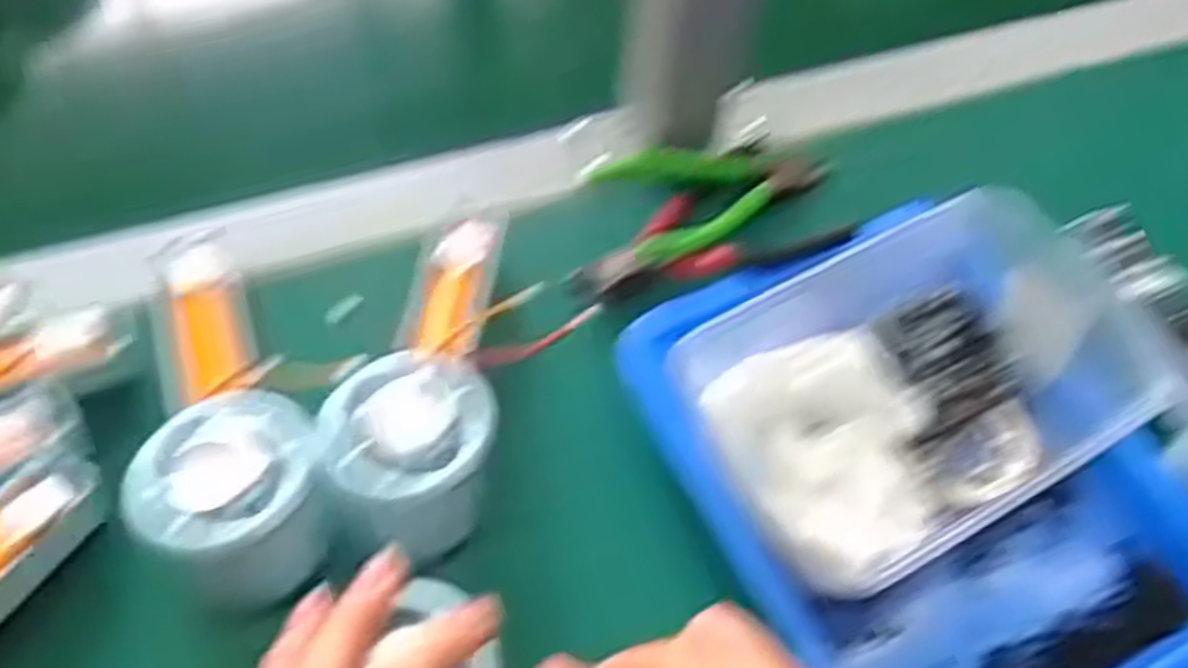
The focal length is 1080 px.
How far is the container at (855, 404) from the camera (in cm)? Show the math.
Edges: (730, 492), (1099, 270)
True span across the view: about 17.3 cm
Span in pixels = sqrt((1099 - 730)^2 + (492 - 270)^2) = 431 px
Distance = focal length * true span / span in pixels = 1080 * 17.3 / 431 = 43.4 cm
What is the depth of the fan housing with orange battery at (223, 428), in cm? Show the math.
Edges: (182, 239), (237, 610)
True span across the view: about 14.0 cm
Span in pixels = sqrt((237 - 182)^2 + (610 - 239)^2) = 375 px
Distance = focal length * true span / span in pixels = 1080 * 14.0 / 375 = 40.3 cm
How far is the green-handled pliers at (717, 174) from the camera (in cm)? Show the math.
Edges: (582, 180), (824, 169)
True span across the view: about 11.2 cm
Span in pixels = sqrt((824 - 582)^2 + (180 - 169)^2) = 242 px
Distance = focal length * true span / span in pixels = 1080 * 11.2 / 242 = 50.0 cm
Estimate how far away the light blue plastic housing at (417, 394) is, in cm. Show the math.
Edges: (439, 229), (426, 565)
True span across the view: about 13.2 cm
Span in pixels = sqrt((439 - 426)^2 + (565 - 229)^2) = 336 px
Distance = focal length * true span / span in pixels = 1080 * 13.2 / 336 = 42.4 cm
